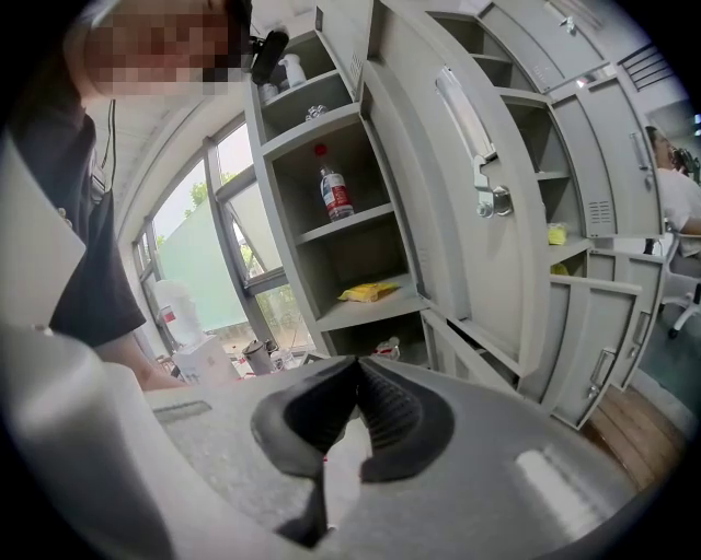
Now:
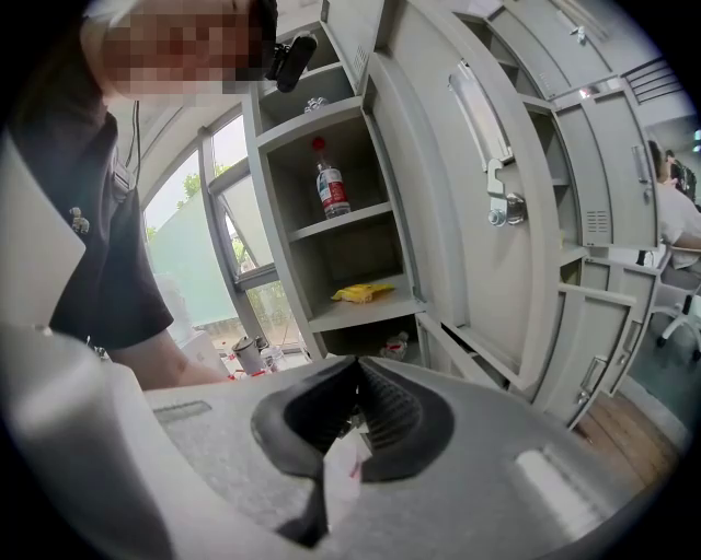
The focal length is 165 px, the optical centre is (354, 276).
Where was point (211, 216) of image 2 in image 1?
[219, 223]
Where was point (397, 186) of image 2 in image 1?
[396, 187]
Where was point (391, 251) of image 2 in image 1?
[395, 250]
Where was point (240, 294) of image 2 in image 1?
[249, 299]
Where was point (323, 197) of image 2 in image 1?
[327, 201]
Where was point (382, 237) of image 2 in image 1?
[386, 238]
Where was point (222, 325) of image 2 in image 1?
[232, 329]
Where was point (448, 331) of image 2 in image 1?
[453, 327]
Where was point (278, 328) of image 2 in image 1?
[288, 331]
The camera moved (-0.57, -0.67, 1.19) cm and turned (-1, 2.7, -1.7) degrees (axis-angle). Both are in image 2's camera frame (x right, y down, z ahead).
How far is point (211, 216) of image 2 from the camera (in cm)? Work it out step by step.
Match in image 1: (219, 223)
Lens distortion: too large to triangulate
Estimated depth ≈ 106.2 cm
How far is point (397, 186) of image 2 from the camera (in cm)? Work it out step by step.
Match in image 1: (396, 187)
Lens distortion: too large to triangulate
Estimated depth ≈ 28.5 cm
